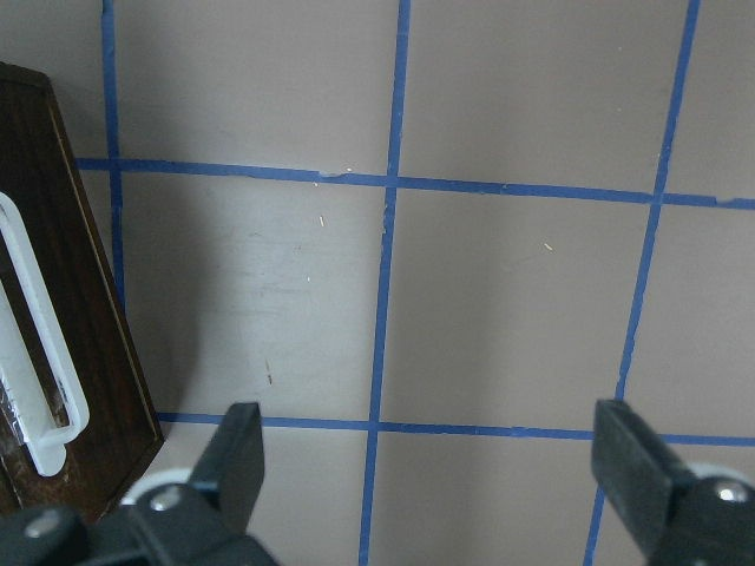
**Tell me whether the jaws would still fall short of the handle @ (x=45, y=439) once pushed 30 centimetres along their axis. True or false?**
false

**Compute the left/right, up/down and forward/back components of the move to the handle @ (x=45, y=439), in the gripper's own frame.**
Shift 9.1 inches left, 3.9 inches down and 6.6 inches forward.

